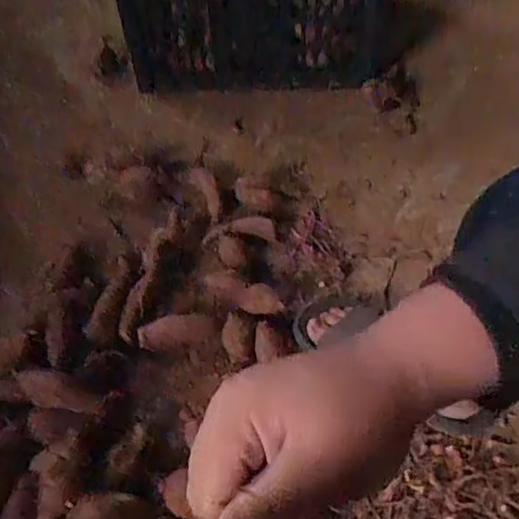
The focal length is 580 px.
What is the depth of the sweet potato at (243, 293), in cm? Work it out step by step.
Edge pixels: (201, 280), (285, 308)
Actual span ≈ 13.9 cm
Apparent span = sqrt((285 - 201)^2 + (308 - 280)^2) = 89 px
Distance from the camera = focal length * actual span / apparent span = 580 * 13.9 / 89 = 90.6 cm
